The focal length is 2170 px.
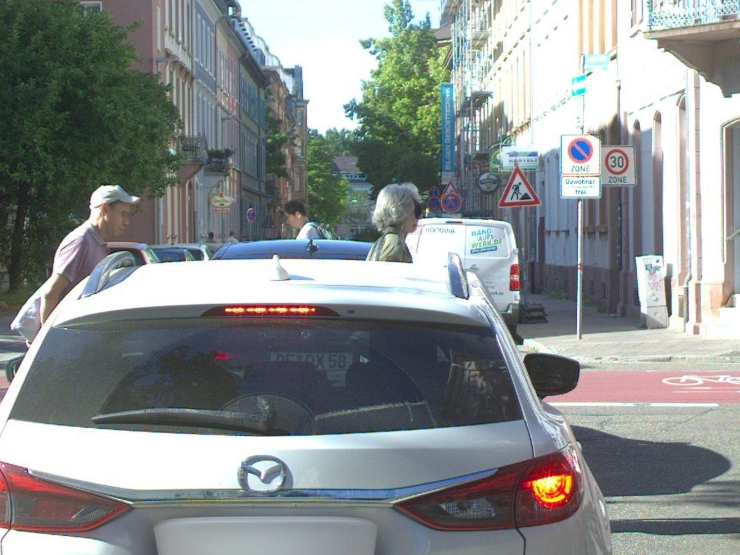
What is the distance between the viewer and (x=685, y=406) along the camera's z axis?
18.3 meters

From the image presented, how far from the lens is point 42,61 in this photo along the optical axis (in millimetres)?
42918

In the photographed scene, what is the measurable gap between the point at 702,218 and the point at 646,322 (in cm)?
321

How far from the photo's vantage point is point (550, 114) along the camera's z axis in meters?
62.6

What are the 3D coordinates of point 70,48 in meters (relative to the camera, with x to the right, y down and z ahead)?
(-6.08, -4.62, 44.33)

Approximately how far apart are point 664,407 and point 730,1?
13.2m

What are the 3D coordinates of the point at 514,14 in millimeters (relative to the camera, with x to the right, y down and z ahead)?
(5159, -9305, 77336)

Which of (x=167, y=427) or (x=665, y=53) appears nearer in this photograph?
(x=167, y=427)

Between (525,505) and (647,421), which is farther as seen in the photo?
(647,421)

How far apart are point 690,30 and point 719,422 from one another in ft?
57.3

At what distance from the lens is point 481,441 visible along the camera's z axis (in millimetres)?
5346

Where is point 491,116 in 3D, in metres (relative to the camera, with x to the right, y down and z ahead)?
(4.13, -5.40, 73.50)

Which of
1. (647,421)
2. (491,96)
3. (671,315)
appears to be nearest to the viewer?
(647,421)

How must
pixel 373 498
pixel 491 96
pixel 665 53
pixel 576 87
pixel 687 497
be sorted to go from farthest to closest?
pixel 491 96 → pixel 576 87 → pixel 665 53 → pixel 687 497 → pixel 373 498

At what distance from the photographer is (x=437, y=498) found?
5151 mm

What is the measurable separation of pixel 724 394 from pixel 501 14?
2363 inches

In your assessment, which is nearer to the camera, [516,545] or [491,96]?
[516,545]

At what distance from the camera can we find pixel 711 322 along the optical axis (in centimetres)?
3091

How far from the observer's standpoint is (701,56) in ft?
99.0

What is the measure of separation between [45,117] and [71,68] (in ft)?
3.79

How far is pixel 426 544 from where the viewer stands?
16.9ft

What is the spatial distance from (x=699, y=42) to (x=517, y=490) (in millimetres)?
25614

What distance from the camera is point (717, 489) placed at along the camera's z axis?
1294cm
